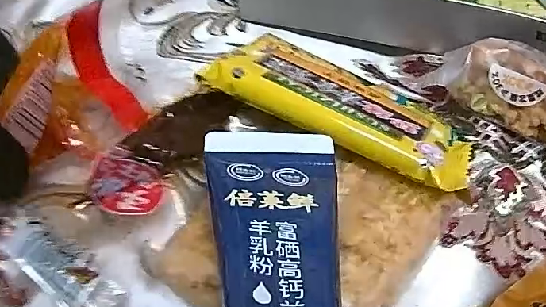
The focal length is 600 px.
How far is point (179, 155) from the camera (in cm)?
21.9
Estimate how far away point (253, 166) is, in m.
0.121
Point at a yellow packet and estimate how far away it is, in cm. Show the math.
Location: (290, 83)
Edge pixels: (228, 54), (467, 167)
Size in the image = √((467 − 228)² + (167 − 54)²) = 264 px
Actual size ≈ 10.6 cm
Depth = focal length × actual size / size in the image = 600 × 10.6 / 264 = 24.1 cm
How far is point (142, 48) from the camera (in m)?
0.294
